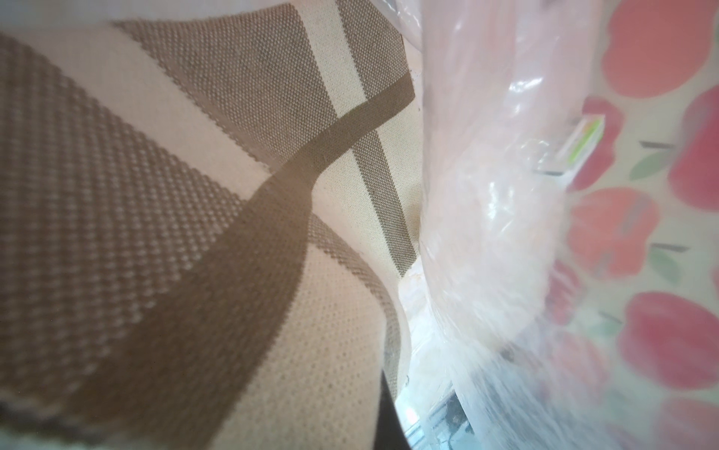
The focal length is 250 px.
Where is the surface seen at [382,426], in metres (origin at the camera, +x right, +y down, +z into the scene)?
(0.006, 0.046, 0.059)

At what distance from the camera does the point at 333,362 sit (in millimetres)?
62

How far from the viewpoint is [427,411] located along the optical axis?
1.322ft

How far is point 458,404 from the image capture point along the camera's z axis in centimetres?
45.5

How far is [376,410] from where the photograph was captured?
0.064 m

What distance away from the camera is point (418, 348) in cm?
35.2

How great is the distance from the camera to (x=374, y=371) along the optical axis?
0.068m

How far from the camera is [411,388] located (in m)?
0.364

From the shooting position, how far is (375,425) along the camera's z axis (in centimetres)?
6.2

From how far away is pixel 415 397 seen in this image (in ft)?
1.230
